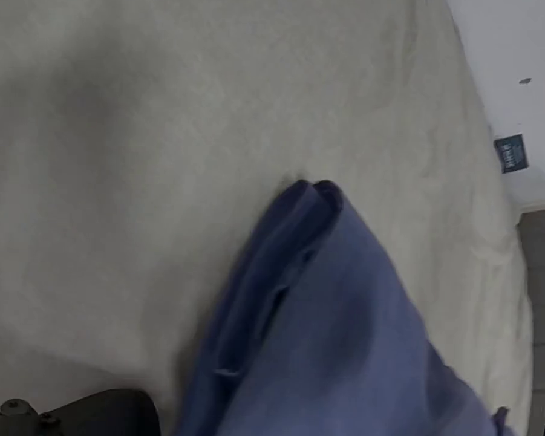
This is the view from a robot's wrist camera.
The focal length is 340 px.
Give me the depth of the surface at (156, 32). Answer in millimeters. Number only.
102
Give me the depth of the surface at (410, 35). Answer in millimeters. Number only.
312
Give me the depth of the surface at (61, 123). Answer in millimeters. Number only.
79
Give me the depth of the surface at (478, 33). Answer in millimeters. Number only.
865
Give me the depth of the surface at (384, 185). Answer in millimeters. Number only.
211
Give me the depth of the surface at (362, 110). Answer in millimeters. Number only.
200
